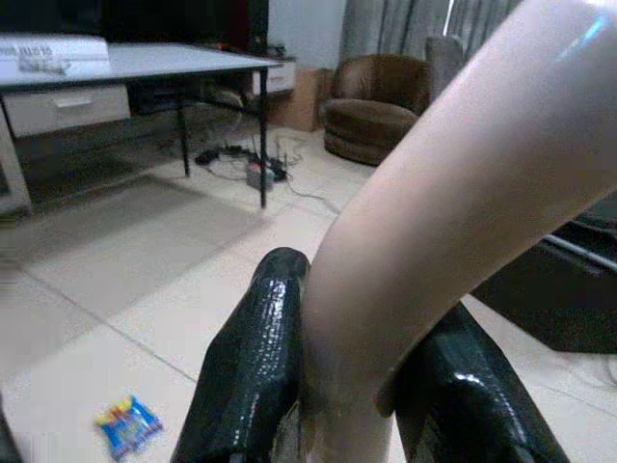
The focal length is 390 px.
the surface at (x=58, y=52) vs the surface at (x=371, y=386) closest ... the surface at (x=371, y=386)
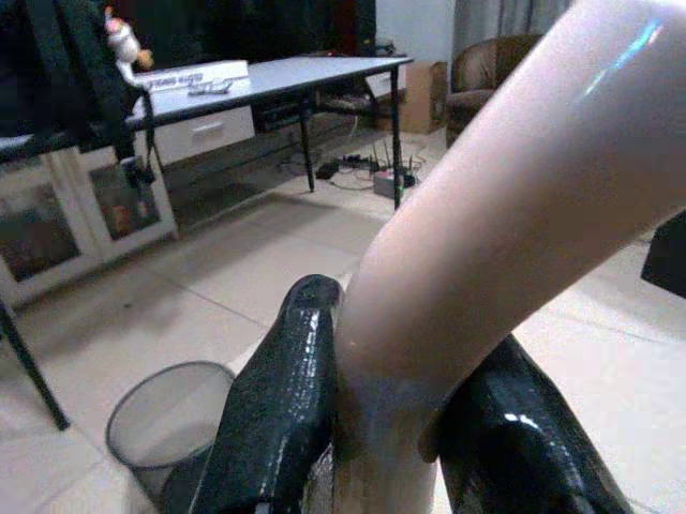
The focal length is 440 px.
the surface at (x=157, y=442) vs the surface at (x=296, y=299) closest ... the surface at (x=296, y=299)
